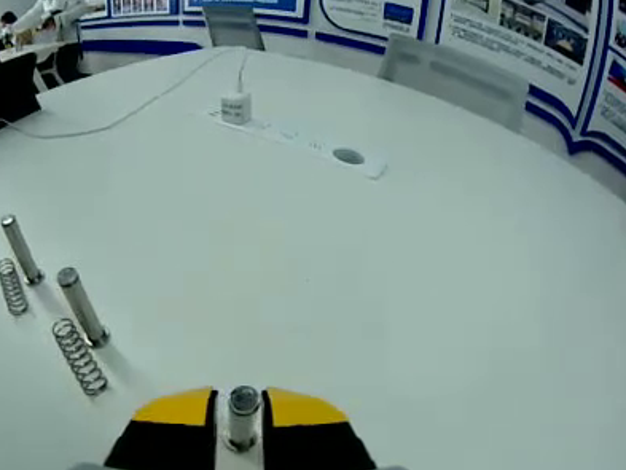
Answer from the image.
How far does the gripped pin at (242, 400) lie from the point of view of this shot, in cm? Round it. Answer in JSON. -> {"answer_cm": 11}
Okay, how far behind the spot at pixel (485, 438) does the spot at pixel (317, 160) sit, in cm? Round it. Answer in JSON. -> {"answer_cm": 23}
Find the distance between the spot at pixel (516, 289) and the camera. (in cm) Round it. Answer in JSON. -> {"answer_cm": 27}
